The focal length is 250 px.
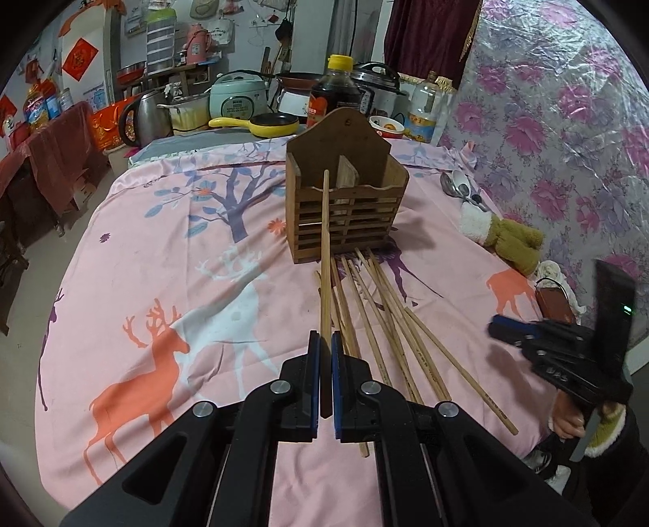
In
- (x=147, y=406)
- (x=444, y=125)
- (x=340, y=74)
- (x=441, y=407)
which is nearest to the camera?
(x=441, y=407)

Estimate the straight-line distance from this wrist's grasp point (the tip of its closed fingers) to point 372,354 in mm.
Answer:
162

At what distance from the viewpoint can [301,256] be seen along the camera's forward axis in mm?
339

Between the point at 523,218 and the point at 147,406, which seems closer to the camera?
the point at 147,406

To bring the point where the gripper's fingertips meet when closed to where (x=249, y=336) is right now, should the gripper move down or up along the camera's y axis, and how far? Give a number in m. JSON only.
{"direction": "down", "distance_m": 0.033}

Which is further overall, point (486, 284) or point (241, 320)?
point (486, 284)

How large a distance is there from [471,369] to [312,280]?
24.2 centimetres

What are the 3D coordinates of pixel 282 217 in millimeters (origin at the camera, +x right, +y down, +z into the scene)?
(-70, -97, 397)

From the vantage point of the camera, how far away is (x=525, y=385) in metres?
0.250

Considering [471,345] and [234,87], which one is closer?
[471,345]

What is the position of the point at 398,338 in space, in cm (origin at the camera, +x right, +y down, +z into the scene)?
(8.8, 7.5, 28.7)

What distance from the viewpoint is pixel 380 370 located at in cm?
26.1

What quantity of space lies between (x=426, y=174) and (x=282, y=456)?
25.86 inches

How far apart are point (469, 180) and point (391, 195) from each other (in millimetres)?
487

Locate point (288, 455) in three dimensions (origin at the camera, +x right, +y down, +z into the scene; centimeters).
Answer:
(-3.6, 17.2, 19.4)

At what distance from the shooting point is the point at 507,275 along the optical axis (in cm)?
37.7

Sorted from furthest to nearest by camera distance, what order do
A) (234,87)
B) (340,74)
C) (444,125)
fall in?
(444,125) → (234,87) → (340,74)

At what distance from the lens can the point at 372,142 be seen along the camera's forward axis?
293 mm

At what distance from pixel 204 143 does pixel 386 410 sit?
0.771 m

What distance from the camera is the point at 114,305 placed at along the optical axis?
0.833ft

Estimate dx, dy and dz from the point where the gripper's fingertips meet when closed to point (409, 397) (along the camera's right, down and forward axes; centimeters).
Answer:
(9.3, 10.0, 11.3)

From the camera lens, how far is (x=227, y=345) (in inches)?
10.08

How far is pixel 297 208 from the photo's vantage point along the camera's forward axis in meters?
0.279

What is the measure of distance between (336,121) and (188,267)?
27.4 cm

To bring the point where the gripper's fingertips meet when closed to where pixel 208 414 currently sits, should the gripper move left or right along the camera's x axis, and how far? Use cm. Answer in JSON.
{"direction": "left", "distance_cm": 3.6}

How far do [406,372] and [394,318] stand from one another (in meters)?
0.076

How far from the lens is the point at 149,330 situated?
245 millimetres
